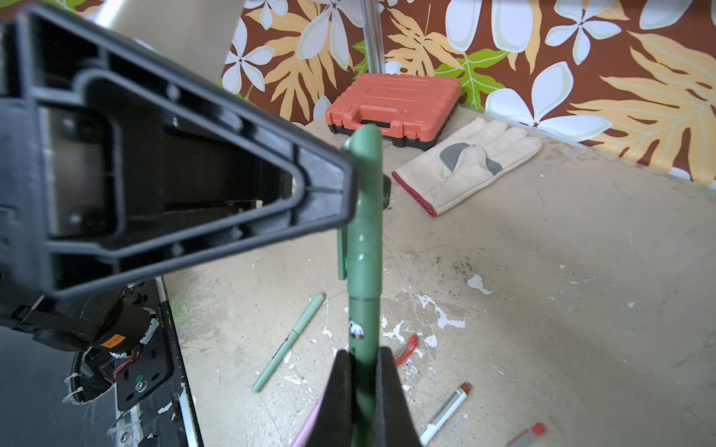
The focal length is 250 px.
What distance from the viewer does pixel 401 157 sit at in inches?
20.56

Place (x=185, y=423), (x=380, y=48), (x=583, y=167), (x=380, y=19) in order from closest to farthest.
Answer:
(x=185, y=423) → (x=583, y=167) → (x=380, y=19) → (x=380, y=48)

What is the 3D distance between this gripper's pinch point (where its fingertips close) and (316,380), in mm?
261

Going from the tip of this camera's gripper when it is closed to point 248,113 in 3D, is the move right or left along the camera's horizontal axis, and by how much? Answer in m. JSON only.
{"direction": "left", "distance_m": 0.027}

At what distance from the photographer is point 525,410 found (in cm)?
25.7

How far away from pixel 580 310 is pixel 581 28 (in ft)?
1.311

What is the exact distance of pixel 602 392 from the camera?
0.253 meters

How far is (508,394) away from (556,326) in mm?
96

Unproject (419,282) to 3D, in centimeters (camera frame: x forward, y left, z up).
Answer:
(36.0, -9.0, -8.0)

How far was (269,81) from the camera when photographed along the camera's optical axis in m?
0.616

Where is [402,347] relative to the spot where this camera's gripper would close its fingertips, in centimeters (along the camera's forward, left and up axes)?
(21.5, -5.6, -9.3)

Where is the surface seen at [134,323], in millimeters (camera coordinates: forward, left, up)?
(367, 324, -137)

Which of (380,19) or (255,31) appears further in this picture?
(380,19)

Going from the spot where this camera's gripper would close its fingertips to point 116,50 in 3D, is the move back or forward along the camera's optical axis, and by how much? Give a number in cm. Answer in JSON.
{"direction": "back", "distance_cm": 4.0}

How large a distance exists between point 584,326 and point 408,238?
231 mm

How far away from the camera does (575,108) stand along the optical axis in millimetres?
453

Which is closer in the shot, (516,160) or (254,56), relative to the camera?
(516,160)

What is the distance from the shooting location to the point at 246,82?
58.4 cm

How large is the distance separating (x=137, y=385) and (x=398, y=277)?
1.266ft

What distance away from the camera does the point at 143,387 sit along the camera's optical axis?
0.342m

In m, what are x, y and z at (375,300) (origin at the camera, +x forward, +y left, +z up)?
(0.088, -0.007, -0.025)

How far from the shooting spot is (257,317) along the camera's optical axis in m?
0.381

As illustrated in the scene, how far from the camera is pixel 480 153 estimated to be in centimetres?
45.7

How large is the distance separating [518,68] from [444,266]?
407 mm

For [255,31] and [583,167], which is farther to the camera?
[255,31]

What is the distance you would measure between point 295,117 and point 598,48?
63.1 centimetres

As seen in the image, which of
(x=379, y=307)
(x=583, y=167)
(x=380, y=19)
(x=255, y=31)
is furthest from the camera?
(x=380, y=19)
